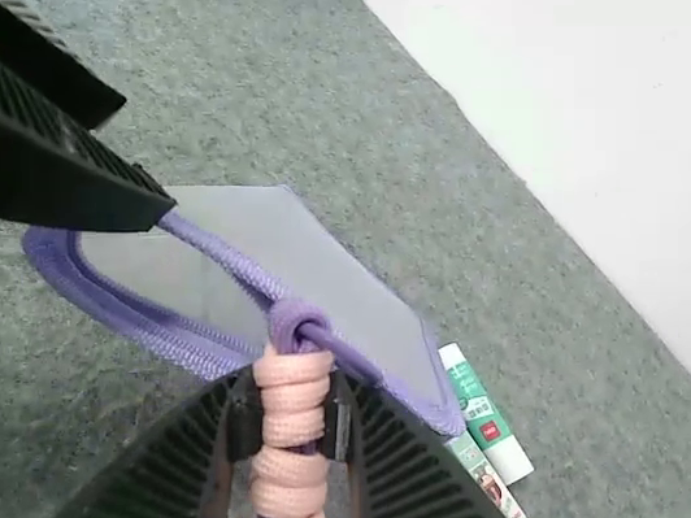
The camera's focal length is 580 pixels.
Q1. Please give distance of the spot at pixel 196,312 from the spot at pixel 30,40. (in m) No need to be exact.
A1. 0.18 m

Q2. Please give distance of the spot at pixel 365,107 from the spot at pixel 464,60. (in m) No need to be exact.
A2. 0.12 m

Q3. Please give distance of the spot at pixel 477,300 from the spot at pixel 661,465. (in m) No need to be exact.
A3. 0.16 m

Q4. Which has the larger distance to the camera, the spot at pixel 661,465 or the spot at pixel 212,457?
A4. the spot at pixel 661,465

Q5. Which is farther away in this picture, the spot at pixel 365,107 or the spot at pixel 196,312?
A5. the spot at pixel 365,107

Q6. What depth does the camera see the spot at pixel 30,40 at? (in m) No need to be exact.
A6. 0.14 m

